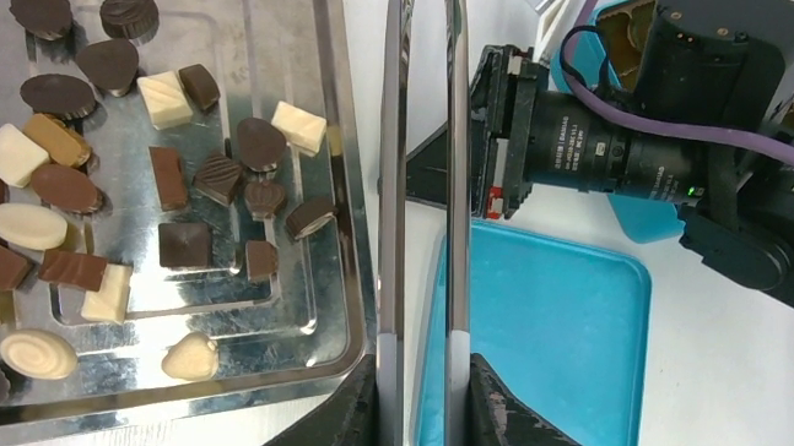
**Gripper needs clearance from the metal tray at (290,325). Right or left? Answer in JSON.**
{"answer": "right"}

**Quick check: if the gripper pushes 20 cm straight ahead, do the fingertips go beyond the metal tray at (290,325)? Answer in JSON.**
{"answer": true}

